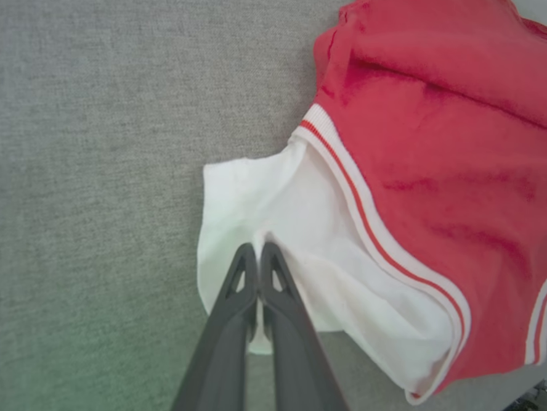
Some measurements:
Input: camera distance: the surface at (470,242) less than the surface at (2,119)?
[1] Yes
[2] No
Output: 2
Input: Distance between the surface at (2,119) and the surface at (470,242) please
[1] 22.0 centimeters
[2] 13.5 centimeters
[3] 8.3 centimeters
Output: 1
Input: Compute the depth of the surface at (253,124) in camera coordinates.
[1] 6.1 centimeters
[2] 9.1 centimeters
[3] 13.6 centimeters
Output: 3
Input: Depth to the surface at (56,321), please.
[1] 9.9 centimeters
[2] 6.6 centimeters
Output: 1
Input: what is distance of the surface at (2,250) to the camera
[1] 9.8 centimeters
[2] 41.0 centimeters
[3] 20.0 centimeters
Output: 1
